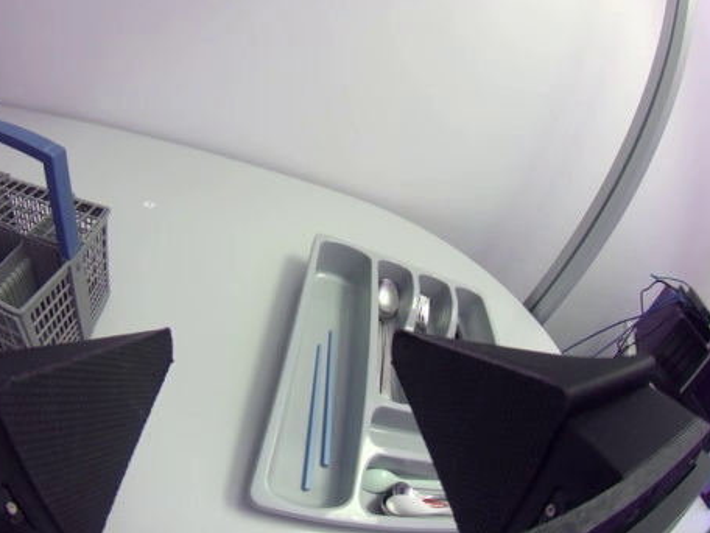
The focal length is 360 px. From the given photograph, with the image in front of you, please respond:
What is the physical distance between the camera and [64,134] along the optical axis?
540mm

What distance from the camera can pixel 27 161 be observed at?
1.393 ft

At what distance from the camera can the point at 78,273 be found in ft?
0.738

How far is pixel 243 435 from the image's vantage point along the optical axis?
289 millimetres

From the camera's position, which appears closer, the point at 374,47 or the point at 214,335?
the point at 214,335

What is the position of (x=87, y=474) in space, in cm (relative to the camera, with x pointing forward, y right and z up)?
(4.8, -5.1, -4.5)

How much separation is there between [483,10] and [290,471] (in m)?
0.827

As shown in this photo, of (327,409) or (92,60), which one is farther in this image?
(92,60)

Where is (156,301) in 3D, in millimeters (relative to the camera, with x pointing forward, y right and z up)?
(358, -224, -43)

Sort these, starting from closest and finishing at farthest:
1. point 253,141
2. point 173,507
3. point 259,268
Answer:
point 173,507, point 259,268, point 253,141

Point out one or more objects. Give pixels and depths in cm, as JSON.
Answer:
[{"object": "organizer", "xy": [338, 273], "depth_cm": 51.8}]

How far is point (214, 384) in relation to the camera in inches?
12.43

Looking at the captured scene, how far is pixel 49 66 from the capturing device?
0.521m

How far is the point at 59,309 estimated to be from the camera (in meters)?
0.210

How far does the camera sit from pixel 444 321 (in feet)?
1.624

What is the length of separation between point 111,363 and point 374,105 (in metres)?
0.722

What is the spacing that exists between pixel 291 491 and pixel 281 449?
43mm

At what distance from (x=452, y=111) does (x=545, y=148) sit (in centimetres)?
26.5
